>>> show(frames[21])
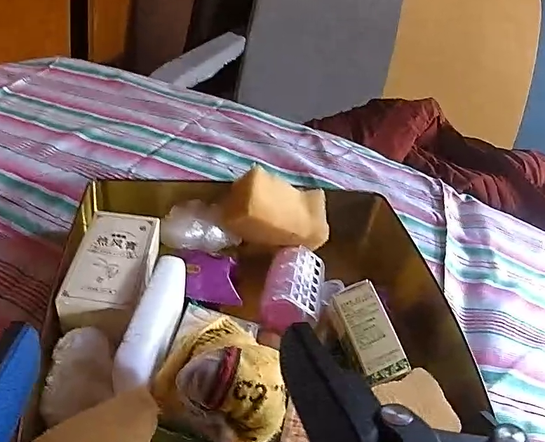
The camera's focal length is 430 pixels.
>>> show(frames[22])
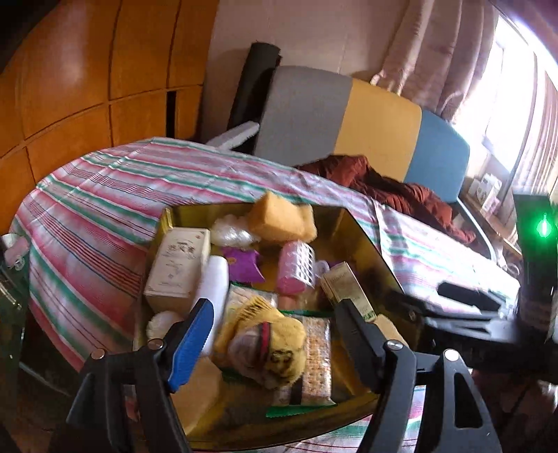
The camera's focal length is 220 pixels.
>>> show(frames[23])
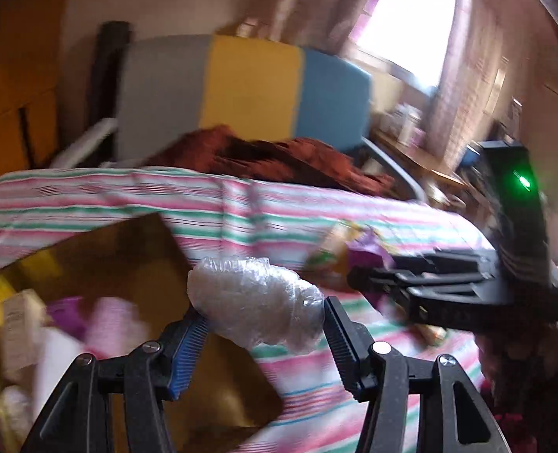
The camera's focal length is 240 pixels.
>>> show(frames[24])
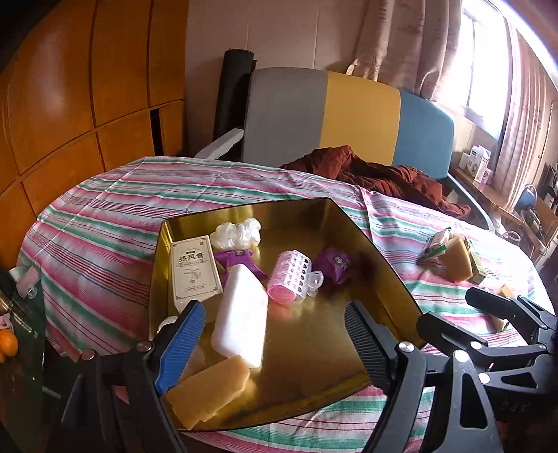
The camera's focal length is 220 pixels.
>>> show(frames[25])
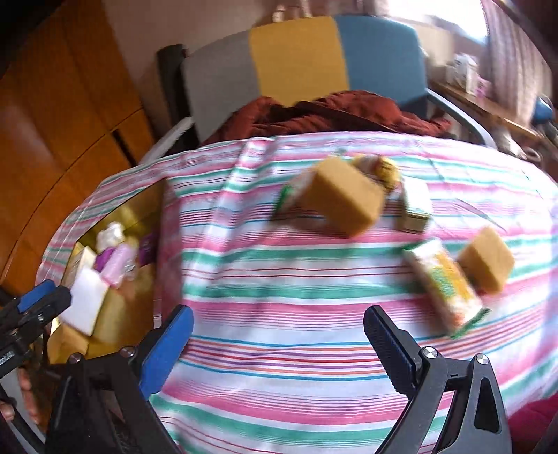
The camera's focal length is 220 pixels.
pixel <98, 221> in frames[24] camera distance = 36 centimeters.
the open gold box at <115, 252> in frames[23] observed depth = 27 centimeters.
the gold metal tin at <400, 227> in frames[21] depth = 37 centimeters.
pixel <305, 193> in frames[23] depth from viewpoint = 51 centimeters.
